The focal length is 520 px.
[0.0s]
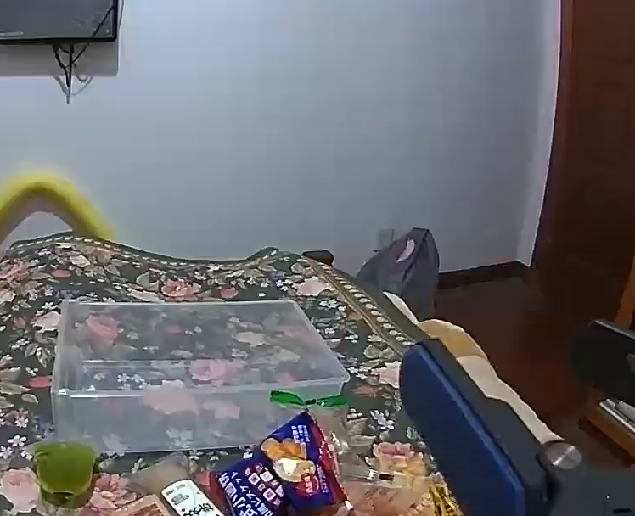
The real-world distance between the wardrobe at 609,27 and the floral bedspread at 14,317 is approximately 2.27 metres.
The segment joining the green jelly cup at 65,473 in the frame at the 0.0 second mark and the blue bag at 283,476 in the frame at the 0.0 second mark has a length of 0.17 metres.
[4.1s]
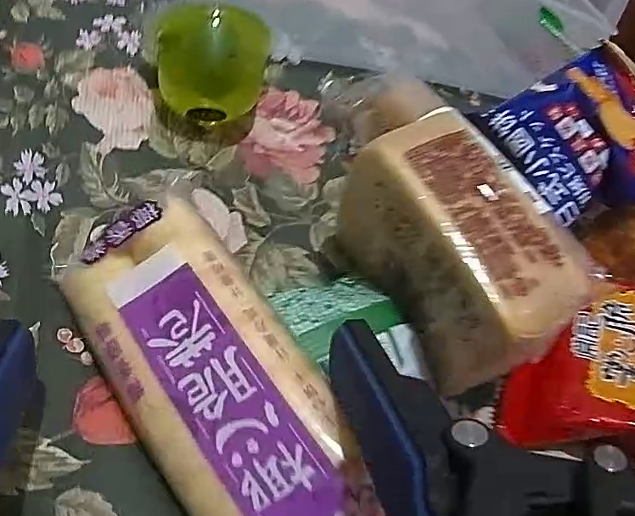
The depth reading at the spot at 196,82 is 0.19 metres.
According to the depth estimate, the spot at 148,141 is 0.19 metres from the camera.
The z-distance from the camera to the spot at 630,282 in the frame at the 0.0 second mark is 1.24 metres.
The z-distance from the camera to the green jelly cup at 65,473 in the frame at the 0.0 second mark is 0.35 metres.
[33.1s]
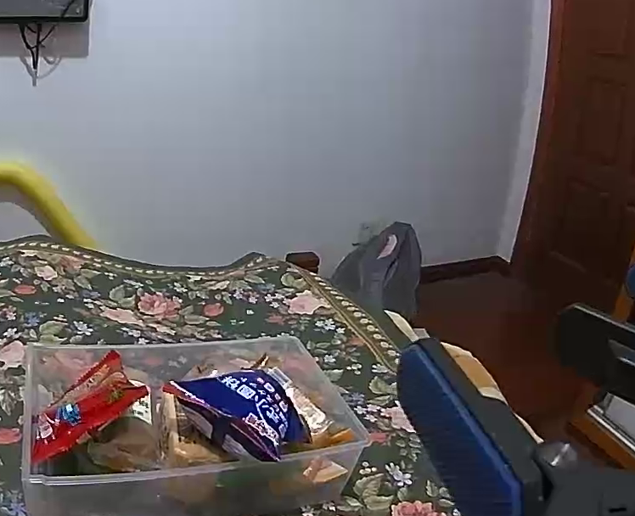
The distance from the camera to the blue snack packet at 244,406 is 0.33 metres.
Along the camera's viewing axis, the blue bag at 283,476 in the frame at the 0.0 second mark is 0.35 metres out.
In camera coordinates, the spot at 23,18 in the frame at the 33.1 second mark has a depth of 1.08 metres.
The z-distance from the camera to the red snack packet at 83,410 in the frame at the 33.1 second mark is 0.31 metres.
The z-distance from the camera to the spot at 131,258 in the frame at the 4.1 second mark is 0.13 metres.
